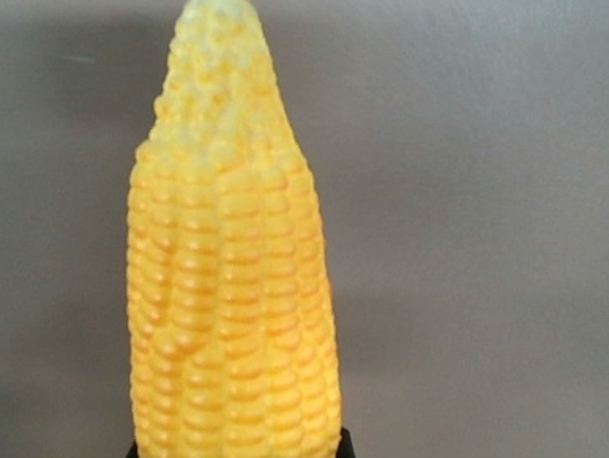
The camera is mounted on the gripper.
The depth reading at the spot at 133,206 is 4.7 in.
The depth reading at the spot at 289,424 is 4.7 in.
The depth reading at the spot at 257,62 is 4.9 in.
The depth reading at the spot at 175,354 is 4.6 in.
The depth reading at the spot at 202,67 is 4.7 in.
